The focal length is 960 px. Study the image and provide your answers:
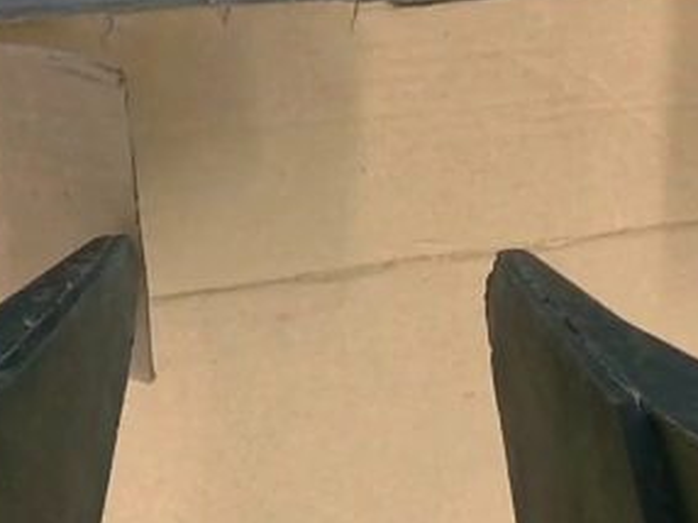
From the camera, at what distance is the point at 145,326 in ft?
0.578

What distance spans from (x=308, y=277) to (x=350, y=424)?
0.038 metres

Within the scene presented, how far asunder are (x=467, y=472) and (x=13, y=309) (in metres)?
0.153

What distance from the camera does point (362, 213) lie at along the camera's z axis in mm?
209

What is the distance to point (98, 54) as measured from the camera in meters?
0.180

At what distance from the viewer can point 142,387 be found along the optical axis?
0.204 metres

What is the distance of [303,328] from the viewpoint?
0.700ft

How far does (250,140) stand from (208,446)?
68 mm

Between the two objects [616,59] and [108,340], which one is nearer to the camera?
[108,340]

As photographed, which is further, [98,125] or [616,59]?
[616,59]

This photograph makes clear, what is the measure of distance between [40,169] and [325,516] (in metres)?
0.112

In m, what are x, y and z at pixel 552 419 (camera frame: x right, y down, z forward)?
(0.023, 0.017, 0.111)

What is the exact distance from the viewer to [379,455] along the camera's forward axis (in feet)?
0.757

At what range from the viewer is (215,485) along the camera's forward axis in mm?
218

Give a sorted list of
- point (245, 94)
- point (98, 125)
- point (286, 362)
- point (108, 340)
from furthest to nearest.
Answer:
point (286, 362) → point (245, 94) → point (98, 125) → point (108, 340)

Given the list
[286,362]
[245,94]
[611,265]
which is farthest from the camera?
[611,265]

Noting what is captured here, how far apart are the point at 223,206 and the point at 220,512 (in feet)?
0.231

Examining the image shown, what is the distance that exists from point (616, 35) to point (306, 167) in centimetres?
7.9

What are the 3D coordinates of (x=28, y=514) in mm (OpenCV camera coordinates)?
(-32, 25, 99)

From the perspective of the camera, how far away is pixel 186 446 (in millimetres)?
212

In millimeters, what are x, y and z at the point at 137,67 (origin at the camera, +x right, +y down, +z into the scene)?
(-41, -38, 183)

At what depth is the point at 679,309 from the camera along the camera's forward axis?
0.249 m

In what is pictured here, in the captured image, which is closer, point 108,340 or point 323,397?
point 108,340
